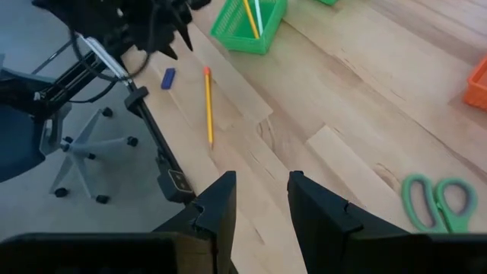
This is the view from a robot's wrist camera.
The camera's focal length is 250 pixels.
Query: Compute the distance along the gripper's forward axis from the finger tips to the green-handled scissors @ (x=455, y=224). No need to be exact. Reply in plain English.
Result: Moving straight along its axis, the tool tip reaches the level of the green-handled scissors @ (x=455, y=224) after 0.14 metres.
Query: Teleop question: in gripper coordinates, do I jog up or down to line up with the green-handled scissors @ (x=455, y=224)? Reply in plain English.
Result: In the tool frame, pointing straight at the green-handled scissors @ (x=455, y=224) requires the gripper to move down.
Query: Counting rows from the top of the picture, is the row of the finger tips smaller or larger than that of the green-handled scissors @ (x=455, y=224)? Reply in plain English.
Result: The row number is smaller for the finger tips.
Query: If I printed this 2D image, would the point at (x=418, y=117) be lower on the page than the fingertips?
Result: No.
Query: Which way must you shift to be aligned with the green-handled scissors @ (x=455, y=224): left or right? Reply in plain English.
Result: With respect to the fingers, the green-handled scissors @ (x=455, y=224) is located on the right.
